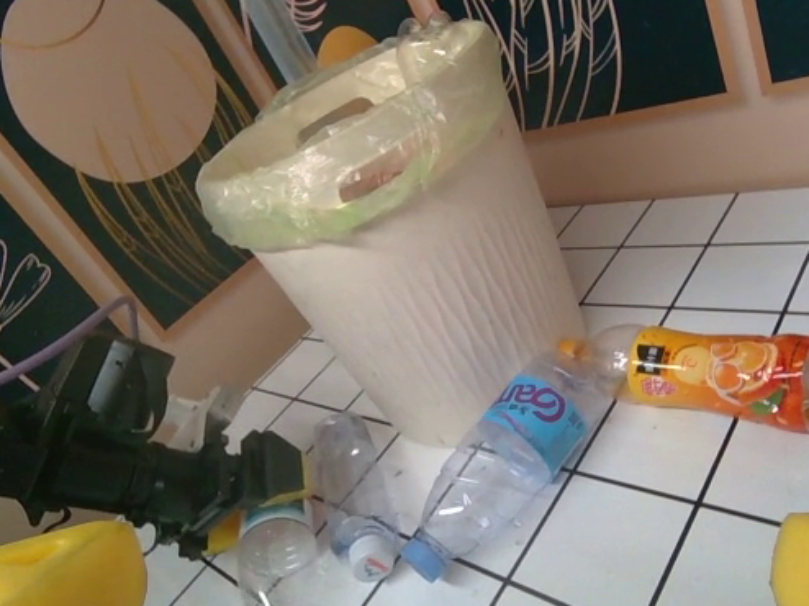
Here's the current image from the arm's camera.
- If I'm looking through this camera, how far away is the bin at pixel column 410, row 274 (millimetres)?
- Roughly 472 mm.
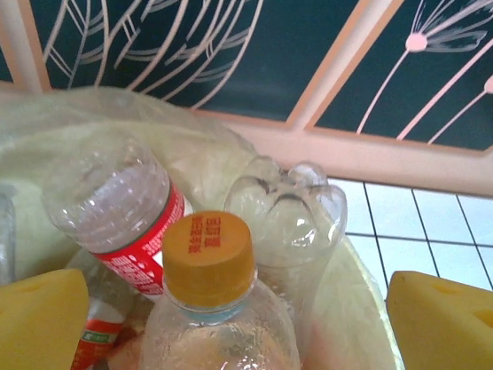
- If I'm looking through this camera, how far away is the red-labelled bottle at pixel column 132, row 228 (millimetres)?
- Roughly 179 mm.
